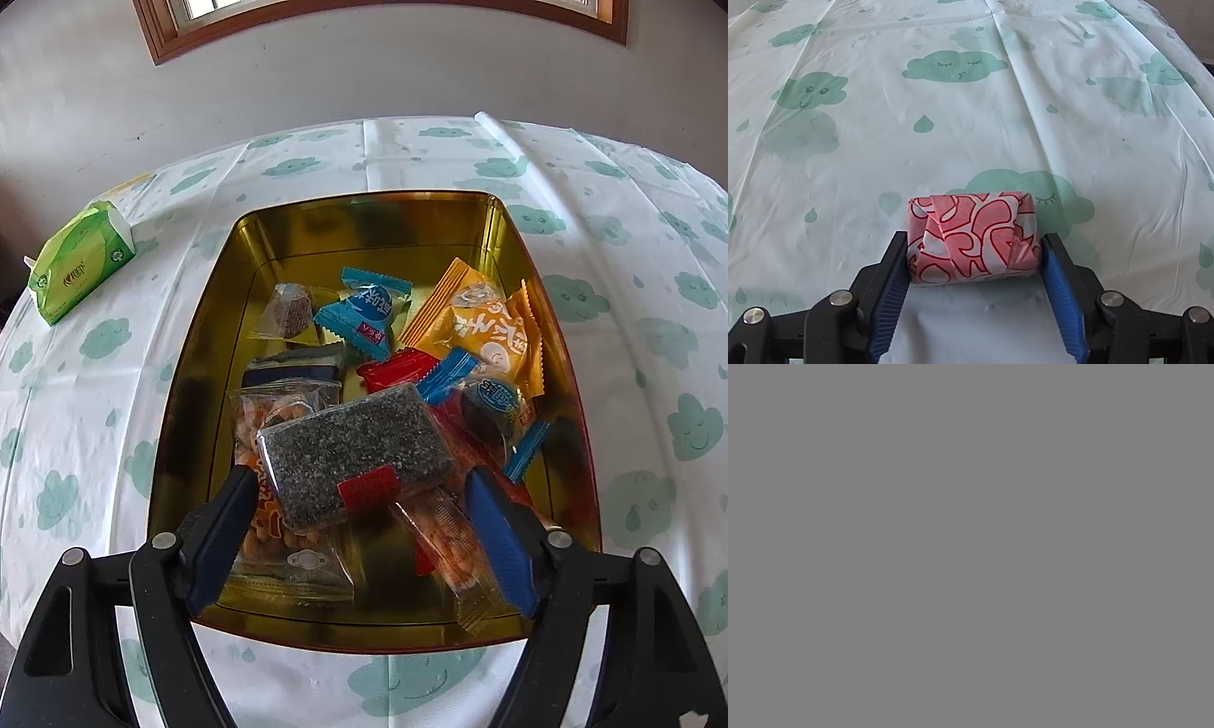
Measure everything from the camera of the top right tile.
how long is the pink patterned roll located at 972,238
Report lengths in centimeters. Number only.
4.7
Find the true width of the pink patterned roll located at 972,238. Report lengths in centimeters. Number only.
3.2
